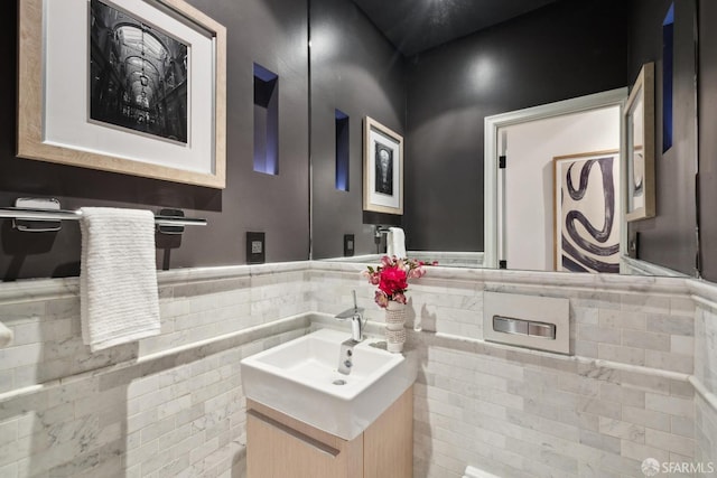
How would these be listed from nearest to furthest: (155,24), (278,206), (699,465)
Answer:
(699,465) < (155,24) < (278,206)

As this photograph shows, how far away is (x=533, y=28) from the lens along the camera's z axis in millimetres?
1081

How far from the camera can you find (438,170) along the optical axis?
1263 millimetres

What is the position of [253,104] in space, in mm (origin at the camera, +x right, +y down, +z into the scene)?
(-476, -611, 1386)

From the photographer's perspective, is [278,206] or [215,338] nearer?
[215,338]

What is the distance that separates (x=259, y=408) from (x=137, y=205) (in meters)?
0.82

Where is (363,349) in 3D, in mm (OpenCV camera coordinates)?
(20, 450, 1239)

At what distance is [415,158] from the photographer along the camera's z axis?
4.30ft

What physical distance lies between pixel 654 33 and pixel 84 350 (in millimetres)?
1892

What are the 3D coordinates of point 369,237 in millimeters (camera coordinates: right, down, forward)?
(51, -5, 1454)

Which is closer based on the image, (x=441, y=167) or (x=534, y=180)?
(x=534, y=180)

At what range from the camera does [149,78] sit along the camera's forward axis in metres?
1.03

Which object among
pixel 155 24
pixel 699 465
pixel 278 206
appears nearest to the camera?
pixel 699 465

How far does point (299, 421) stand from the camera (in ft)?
3.31

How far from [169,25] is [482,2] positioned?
3.80ft

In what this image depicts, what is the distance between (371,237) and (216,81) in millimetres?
903

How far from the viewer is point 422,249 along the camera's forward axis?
4.19 feet

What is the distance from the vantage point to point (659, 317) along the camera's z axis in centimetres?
85

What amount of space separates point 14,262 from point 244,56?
42.6 inches

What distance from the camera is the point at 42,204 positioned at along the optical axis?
2.65 feet

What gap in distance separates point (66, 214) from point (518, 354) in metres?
1.40

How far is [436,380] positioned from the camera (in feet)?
3.94
